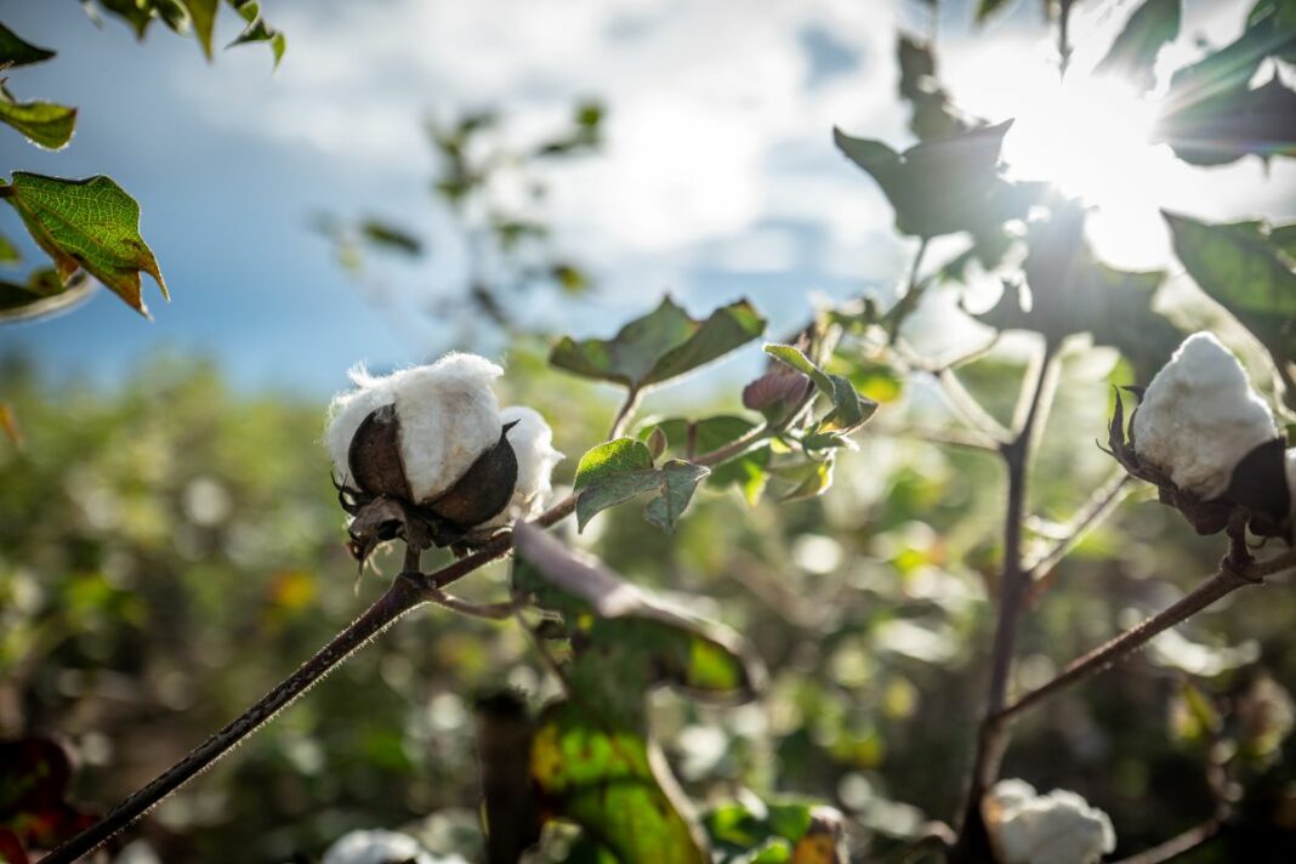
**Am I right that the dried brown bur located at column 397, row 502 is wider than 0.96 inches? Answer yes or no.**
Yes.

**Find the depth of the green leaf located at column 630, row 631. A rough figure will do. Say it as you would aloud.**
Seven inches.

